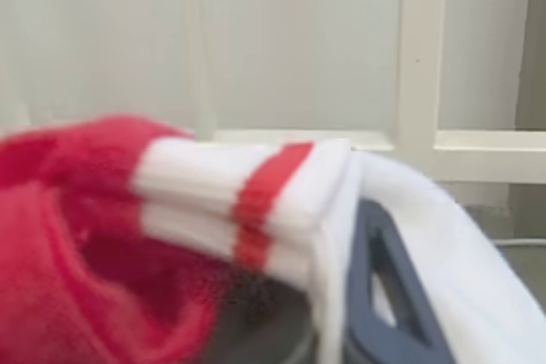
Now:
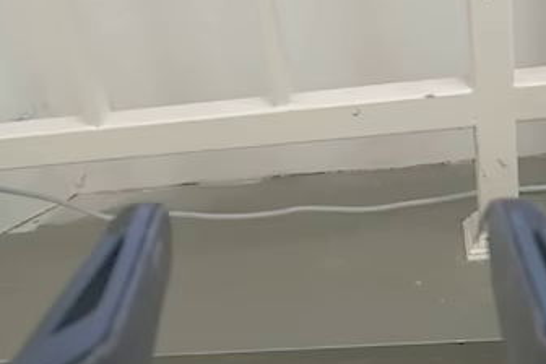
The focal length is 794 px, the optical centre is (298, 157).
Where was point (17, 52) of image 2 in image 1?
out of view
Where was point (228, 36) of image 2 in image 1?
[161, 58]
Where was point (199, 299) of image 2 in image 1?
hidden
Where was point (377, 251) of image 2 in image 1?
hidden
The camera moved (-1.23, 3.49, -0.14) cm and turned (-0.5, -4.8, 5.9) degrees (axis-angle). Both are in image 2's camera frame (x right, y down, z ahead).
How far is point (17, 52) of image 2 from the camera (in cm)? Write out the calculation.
In image 1: out of view, so can't triangulate
Depth by eye ~ 106.9 cm
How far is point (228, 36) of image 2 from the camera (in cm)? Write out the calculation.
In image 1: (161, 58)
Lens distortion: small
With the camera's turn undone = (161, 58) rotated by (0.5, 4.8, -5.9) degrees = (219, 63)
Shift in y = 63 - 36 = 27 px
Pixels from centre = 63 - 157 = -94 px
Depth = (focal length * move down - pixels from centre * move ahead) / shift = (794 * 3.49 - (-94) * (-0.14)) / 27 = (2771.06 - 13.16) / 27 = 2757.9 / 27 = 102.1 cm
